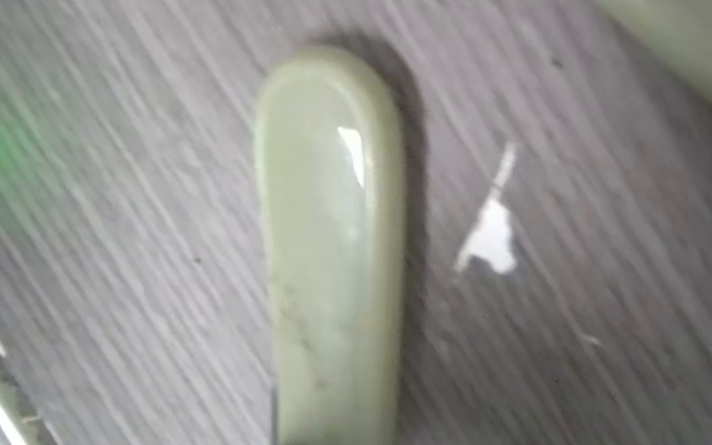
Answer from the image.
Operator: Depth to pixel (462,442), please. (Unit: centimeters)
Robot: ~9.8 cm.
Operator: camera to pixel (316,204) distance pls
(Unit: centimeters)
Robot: ~8.5 cm.
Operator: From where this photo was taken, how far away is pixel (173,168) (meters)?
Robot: ~0.101 m.
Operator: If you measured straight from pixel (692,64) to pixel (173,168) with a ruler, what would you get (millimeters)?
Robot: ~82 mm.
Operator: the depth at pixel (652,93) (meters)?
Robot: ~0.074 m.
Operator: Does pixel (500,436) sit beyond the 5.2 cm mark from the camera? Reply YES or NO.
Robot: YES.
